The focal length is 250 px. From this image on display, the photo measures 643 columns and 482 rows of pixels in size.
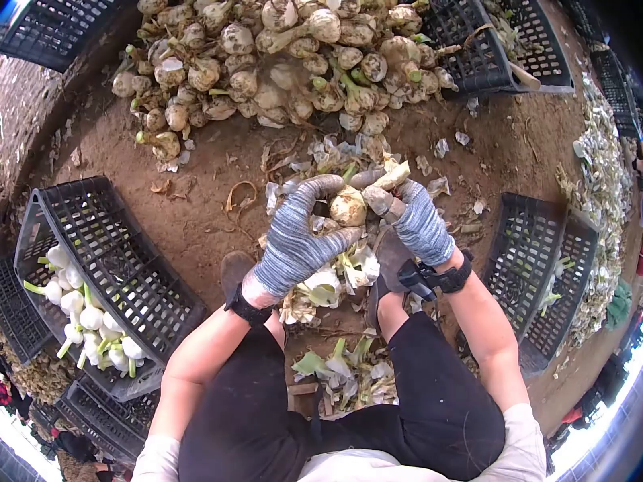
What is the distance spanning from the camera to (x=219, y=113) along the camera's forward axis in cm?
37.4

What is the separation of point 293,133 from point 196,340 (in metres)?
0.397

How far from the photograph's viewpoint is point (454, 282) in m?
0.272

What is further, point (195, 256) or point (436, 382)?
point (195, 256)

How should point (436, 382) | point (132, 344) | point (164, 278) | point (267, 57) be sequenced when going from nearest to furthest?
point (436, 382) < point (267, 57) < point (132, 344) < point (164, 278)

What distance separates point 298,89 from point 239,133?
0.159 metres

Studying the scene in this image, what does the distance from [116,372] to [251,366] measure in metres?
0.480

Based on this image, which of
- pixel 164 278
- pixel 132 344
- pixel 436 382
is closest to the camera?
pixel 436 382

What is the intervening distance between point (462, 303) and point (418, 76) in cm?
31.4

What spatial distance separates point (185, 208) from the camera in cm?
46.4

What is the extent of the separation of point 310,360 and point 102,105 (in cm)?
86.5

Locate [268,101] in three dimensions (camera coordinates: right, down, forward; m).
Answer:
(-0.083, -0.233, 0.358)

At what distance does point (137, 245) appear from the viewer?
445mm

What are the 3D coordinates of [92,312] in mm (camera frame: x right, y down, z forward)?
(-471, 149, 330)

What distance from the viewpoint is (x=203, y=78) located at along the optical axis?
29.8 centimetres

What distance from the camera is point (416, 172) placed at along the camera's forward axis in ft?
1.604

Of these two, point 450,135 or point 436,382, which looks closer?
point 436,382

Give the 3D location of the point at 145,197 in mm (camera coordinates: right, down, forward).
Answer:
(-395, -103, 450)

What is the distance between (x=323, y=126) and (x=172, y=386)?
496 millimetres

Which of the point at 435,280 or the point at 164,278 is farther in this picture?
the point at 164,278

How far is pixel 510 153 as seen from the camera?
1.591 feet

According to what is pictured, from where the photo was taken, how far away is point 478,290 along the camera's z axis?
0.893 ft

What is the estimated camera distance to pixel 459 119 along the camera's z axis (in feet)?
1.502
